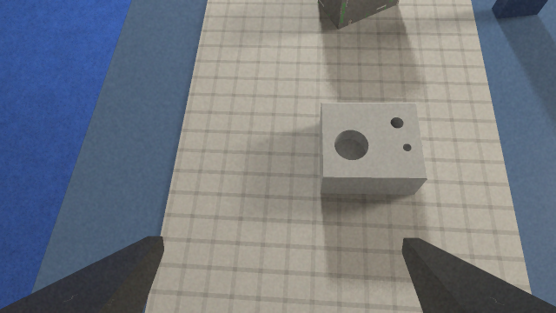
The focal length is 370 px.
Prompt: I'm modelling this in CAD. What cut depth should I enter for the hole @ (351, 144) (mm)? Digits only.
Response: 14

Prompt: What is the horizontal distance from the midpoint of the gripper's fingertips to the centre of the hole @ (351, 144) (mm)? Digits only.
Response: 101

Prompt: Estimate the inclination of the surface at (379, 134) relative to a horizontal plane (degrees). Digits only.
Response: 0

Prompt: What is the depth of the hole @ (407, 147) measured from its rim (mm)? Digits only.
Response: 5

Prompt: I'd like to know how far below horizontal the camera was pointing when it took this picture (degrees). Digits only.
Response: 65

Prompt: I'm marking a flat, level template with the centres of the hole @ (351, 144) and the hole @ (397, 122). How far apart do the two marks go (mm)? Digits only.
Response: 38

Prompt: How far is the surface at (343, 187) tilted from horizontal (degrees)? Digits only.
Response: 90

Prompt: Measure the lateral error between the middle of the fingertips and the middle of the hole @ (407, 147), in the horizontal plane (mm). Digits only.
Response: 121

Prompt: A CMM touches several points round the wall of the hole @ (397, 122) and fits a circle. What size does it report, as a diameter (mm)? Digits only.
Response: 9

